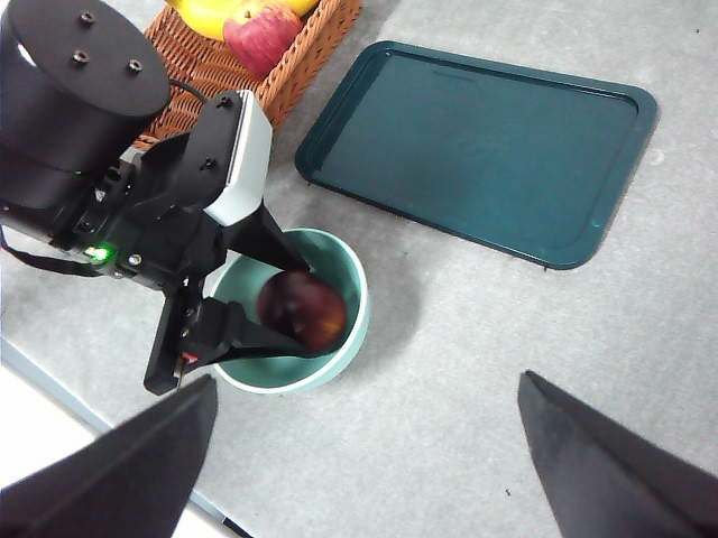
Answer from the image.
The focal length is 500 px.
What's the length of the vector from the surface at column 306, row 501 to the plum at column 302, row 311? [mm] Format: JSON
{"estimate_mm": 128}
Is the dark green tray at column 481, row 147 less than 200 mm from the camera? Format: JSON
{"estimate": false}
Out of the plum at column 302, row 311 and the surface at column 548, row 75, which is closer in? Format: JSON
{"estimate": "plum at column 302, row 311"}
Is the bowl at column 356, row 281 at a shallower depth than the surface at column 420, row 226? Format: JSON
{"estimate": true}
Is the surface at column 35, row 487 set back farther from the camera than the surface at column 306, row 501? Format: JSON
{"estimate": false}
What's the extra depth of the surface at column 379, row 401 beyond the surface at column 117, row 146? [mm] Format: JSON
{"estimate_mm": 149}
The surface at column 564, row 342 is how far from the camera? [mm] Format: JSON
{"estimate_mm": 334}
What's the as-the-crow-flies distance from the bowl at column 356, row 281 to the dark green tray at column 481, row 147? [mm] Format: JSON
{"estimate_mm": 164}
